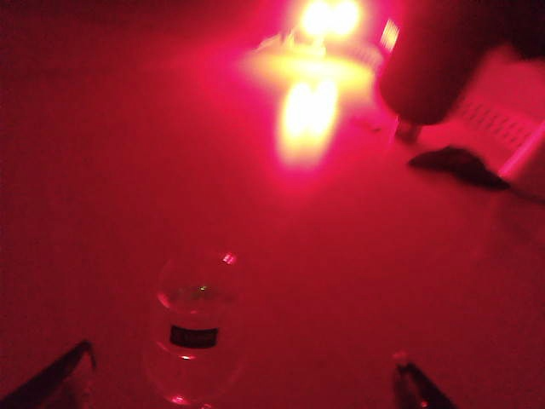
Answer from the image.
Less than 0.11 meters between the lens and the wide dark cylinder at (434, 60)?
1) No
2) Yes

1

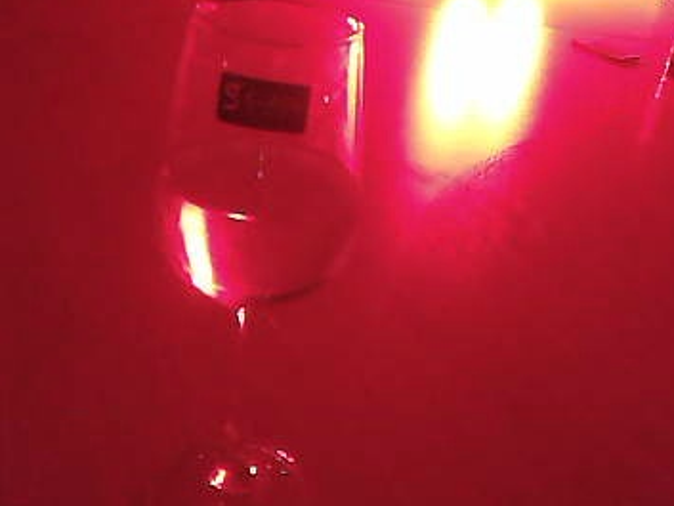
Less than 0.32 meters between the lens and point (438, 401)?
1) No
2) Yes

1

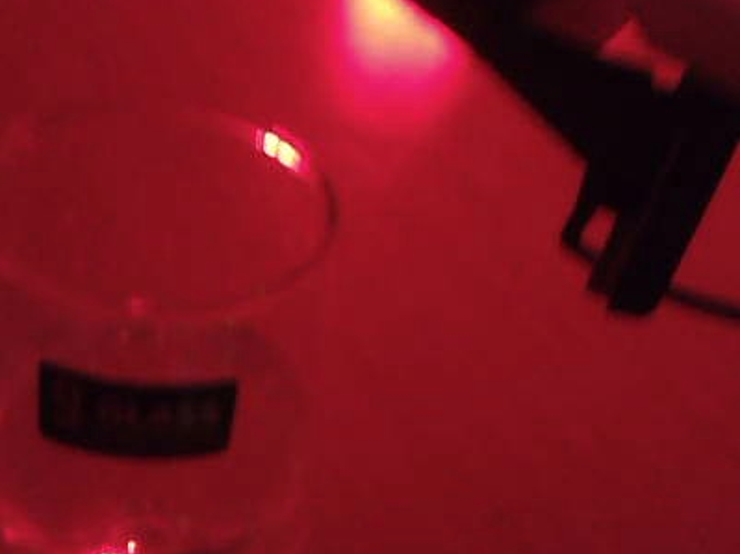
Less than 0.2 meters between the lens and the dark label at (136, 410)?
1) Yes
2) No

1

